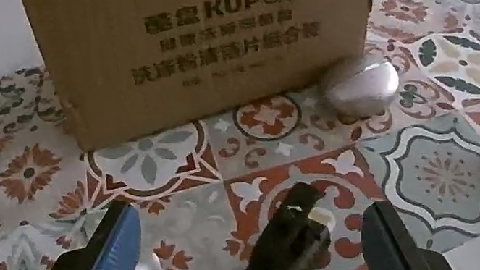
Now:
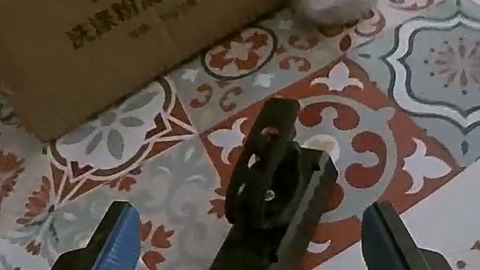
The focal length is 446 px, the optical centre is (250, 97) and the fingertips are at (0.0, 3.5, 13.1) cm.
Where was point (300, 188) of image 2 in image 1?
[304, 251]
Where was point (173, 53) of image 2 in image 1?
[212, 104]
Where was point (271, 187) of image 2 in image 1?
[288, 249]
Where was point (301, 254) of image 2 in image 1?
out of view
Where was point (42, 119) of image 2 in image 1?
[91, 134]
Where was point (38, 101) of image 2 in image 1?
[93, 120]
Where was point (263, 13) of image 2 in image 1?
[294, 87]
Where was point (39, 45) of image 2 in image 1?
[106, 74]
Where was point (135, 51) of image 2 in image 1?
[183, 96]
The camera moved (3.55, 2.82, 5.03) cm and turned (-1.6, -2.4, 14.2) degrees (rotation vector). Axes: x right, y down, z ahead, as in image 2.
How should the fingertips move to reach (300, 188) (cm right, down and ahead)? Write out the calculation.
In image 1: (304, 251)
Lens distortion: too large to triangulate
Depth ≈ 16.5 cm
Right of the camera = (x - centre x) * depth / focal length = (300 - 250) * 16.5 / 446 = 1.8 cm
Down from the camera = (y - centre y) * depth / focal length = (188 - 97) * 16.5 / 446 = 3.4 cm
From the fingertips = (right, down, depth) - fingertips = (1.8, 3.4, 16.5) - (0.0, 3.5, 13.1) = (1.8, -0.1, 3.4) cm
Is that point where the fingertips would close? no
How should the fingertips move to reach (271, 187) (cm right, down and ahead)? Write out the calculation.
In image 1: (288, 249)
Lens distortion: small
With the camera's turn undone = (288, 249) rotated by (1.6, 2.4, -14.2) degrees = (341, 220)
Shift in x = 341 - 271 = 70 px
Pixels from centre = 341 - 250 = 91 px
Depth = (focal length * move right - pixels from centre * move ahead) / shift = (446 * 3.55 - 91 * 5.03) / 70 = (1583.3 - 457.73) / 70 = 1125.57 / 70 = 16.1 cm
Right of the camera = (x - centre x) * depth / focal length = (271 - 250) * 16.1 / 446 = 0.8 cm
Down from the camera = (y - centre y) * depth / focal length = (187 - 97) * 16.1 / 446 = 3.2 cm
From the fingertips = (right, down, depth) - fingertips = (0.8, 3.2, 16.1) - (0.0, 3.5, 13.1) = (0.8, -0.3, 3.0) cm
Is that point where the fingertips would close? no
